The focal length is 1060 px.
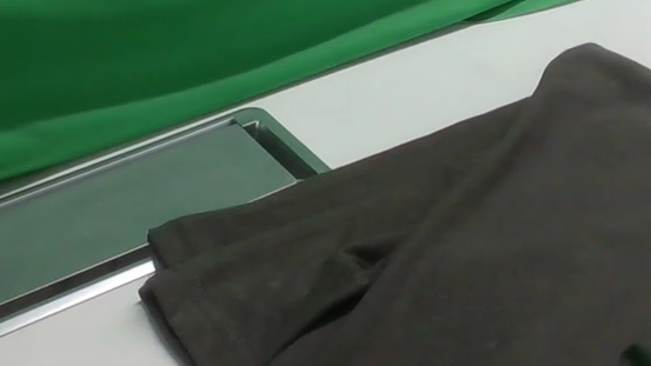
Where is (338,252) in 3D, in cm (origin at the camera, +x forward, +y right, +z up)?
(54.2, 0.7, -3.5)

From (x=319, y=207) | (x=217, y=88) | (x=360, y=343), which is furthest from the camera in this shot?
(x=217, y=88)

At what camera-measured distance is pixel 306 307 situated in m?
0.511

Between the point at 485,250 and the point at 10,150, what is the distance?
0.293 m

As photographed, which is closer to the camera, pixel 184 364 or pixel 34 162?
pixel 184 364

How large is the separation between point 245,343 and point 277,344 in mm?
16

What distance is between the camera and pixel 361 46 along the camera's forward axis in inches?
28.50

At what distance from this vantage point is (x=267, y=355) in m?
0.495

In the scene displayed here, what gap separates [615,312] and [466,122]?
0.189 meters

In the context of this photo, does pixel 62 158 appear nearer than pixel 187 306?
No

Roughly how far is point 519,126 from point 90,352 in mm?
259

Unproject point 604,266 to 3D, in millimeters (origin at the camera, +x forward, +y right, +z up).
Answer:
(509, 132, -40)

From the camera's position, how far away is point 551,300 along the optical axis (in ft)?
1.608

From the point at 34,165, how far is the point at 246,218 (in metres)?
0.148

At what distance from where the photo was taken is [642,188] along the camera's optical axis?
1.824 feet

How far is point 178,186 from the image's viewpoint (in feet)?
2.043

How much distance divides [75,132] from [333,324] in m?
0.240

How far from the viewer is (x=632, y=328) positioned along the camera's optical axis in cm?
47.3

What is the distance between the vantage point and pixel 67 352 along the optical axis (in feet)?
1.697

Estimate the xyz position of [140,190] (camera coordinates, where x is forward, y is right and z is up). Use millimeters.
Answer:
(625, -109, -4)

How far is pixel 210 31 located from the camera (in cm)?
66.9

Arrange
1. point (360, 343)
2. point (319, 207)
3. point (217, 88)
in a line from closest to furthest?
point (360, 343) → point (319, 207) → point (217, 88)
